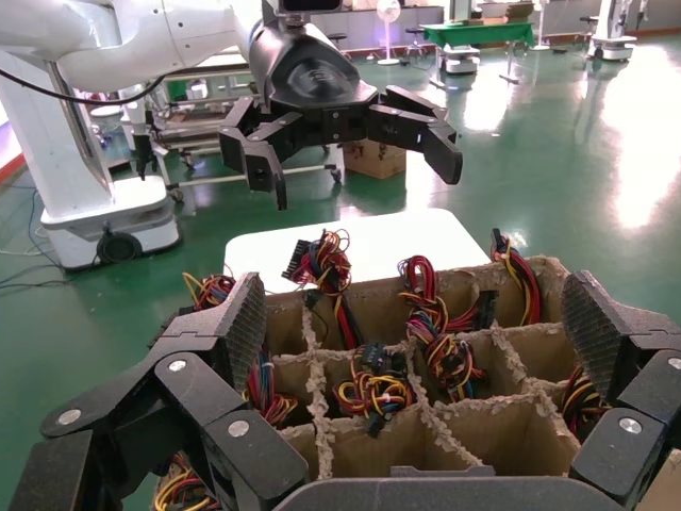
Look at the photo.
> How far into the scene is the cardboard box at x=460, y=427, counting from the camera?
39.0 centimeters.
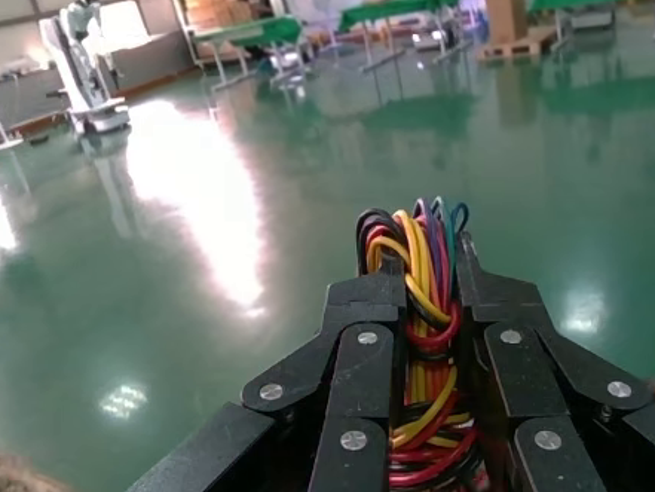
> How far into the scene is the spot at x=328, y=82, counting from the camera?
744.5 centimeters.
